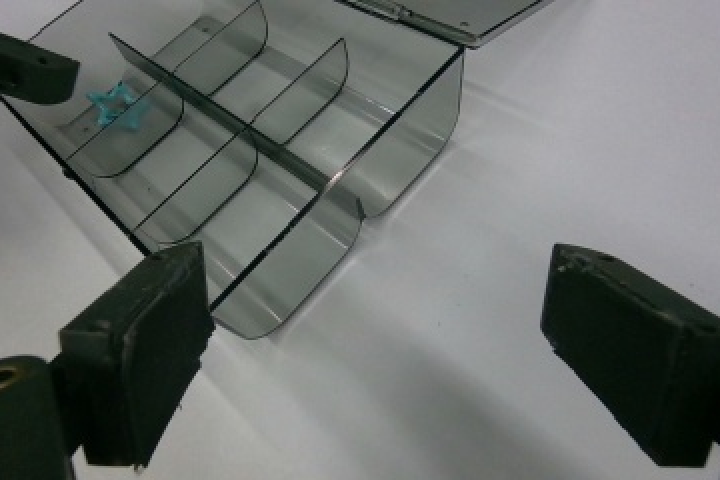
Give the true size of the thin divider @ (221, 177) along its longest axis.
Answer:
2 inches.
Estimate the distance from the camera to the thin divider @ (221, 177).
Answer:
7 inches.
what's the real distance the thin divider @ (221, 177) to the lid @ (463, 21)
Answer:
4 inches.
